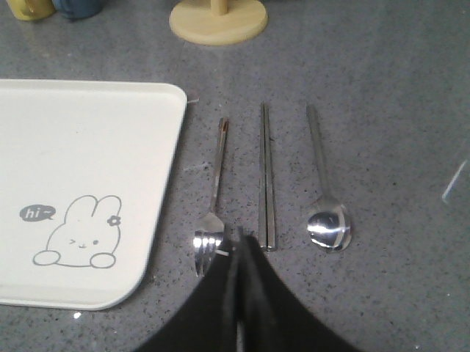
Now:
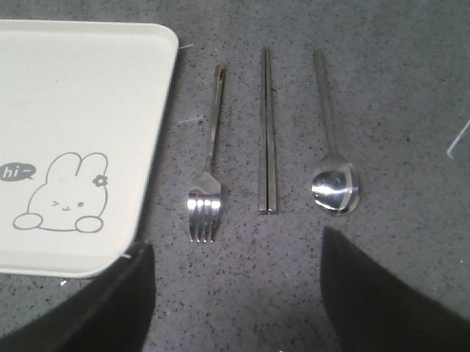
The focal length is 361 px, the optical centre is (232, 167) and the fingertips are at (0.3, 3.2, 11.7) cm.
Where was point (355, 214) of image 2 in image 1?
[348, 251]
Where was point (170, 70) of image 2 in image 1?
[179, 122]
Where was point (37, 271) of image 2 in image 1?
[53, 304]
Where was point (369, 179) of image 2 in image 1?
[360, 219]
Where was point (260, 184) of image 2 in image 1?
[260, 223]
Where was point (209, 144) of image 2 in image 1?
[213, 187]
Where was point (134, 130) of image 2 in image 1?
[145, 176]
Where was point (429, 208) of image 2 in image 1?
[417, 245]
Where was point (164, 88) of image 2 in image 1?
[174, 138]
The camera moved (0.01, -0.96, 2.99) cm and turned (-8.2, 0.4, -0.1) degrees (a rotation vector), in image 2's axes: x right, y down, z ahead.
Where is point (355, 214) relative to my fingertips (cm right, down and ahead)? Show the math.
In image 1: (348, 251)
Lens distortion: small
With the camera's turn undone = (348, 251) rotated by (8.2, -0.4, 0.1) degrees = (343, 198)
Parallax in y = 198 − 214 = -16 px
Pixels from centre = 198 − 167 = 31 px
Depth = (focal length × move down − pixels from centre × move ahead) ÷ parallax = (361 × (-0.96) − 31 × 2.99) ÷ (-16) = (-346.56 − 92.69) ÷ (-16) = -439.25 ÷ (-16) = 27.5 cm
Right of the camera = (x − centre x) × depth ÷ focal length = (355 − 232) × 27.5 ÷ 361 = 9.4 cm
Down from the camera = (y − centre y) × depth ÷ focal length = (214 − 167) × 27.5 ÷ 361 = 3.6 cm
From the fingertips = (right, down, depth) − fingertips = (9.4, 3.6, 27.5) − (0.3, 3.2, 11.7) = (9.1, 0.4, 15.8) cm
Between the fingers? no
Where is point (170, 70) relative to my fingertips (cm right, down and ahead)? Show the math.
In image 1: (179, 122)
Lens distortion: small
With the camera's turn undone = (179, 122) rotated by (8.2, -0.4, 0.1) degrees = (175, 68)
Parallax in x = 175 − 170 = 5 px, too small to triangulate
Depth ≈ 34.4 cm
Right of the camera = (x − centre x) × depth ÷ focal length = (170 − 232) × 34.4 ÷ 361 = -5.9 cm
Down from the camera = (y − centre y) × depth ÷ focal length = (70 − 167) × 34.4 ÷ 361 = -9.2 cm
From the fingertips = (right, down, depth) − fingertips = (-5.9, -9.2, 34.4) − (0.3, 3.2, 11.7) = (-6.2, -12.4, 22.7) cm
Between the fingers? no
